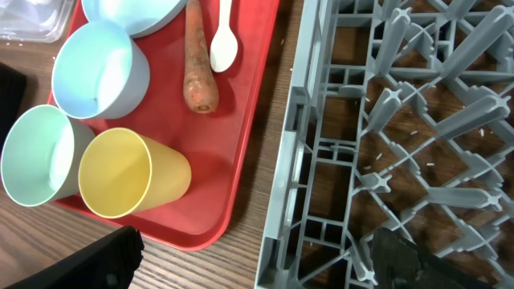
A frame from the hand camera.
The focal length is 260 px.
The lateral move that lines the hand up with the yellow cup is 5.0 inches left.
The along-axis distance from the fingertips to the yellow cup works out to 6.4 inches.
